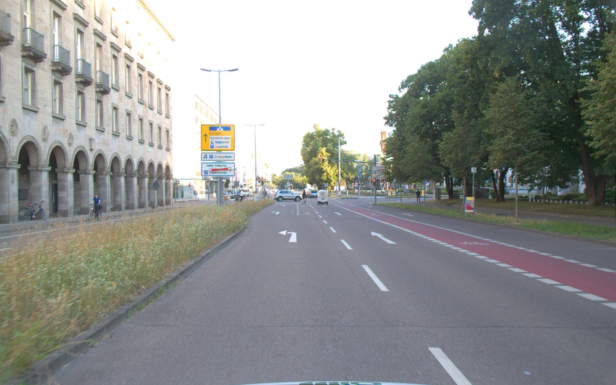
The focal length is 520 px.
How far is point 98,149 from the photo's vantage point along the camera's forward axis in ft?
136

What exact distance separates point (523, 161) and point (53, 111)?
28.8 meters

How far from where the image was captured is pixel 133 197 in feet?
165

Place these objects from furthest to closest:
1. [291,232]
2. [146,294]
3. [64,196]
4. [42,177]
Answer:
[64,196] → [42,177] → [291,232] → [146,294]

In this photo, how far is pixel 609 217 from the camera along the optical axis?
25.6 metres

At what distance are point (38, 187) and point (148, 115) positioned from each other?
2429 centimetres

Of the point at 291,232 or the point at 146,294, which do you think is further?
the point at 291,232

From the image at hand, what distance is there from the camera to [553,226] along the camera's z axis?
68.4 feet

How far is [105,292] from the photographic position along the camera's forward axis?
242 inches

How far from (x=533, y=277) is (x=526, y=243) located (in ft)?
21.7

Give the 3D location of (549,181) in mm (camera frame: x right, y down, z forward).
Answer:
(15449, -506, 33877)

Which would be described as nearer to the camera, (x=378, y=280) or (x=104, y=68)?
(x=378, y=280)

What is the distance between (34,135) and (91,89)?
982 centimetres

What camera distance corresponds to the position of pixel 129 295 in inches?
253

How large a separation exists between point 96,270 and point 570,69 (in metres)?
28.1

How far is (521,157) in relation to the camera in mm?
25208

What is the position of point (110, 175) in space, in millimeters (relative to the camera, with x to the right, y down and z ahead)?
(-17136, -1150, 43752)

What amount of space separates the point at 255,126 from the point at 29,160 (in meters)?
26.7

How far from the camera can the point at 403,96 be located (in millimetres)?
58780

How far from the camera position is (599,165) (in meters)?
30.7

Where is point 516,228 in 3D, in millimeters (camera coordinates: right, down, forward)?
(8667, 1582, 22134)

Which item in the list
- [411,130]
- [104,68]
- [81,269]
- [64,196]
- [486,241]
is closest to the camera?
[81,269]

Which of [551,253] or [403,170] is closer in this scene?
[551,253]
